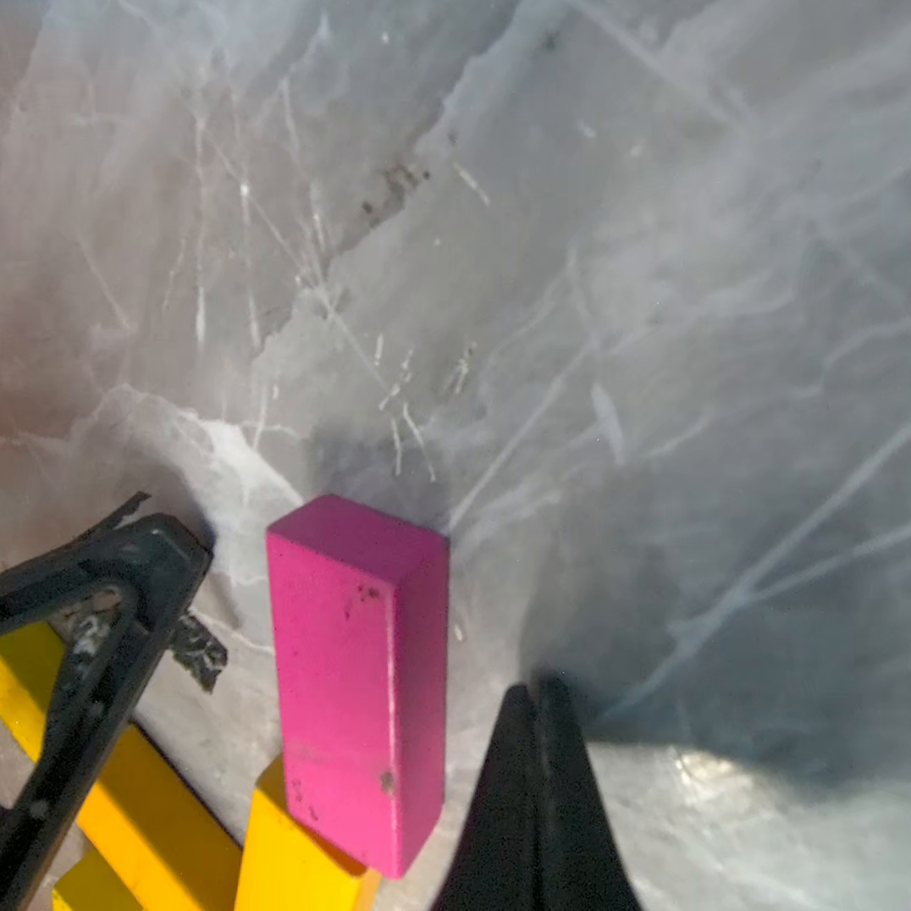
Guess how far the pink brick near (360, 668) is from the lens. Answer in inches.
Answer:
Roughly 3.8 inches.
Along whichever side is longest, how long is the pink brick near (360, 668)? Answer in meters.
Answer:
around 0.064 meters
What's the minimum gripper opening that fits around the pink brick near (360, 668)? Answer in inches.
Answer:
It's about 1.2 inches across.
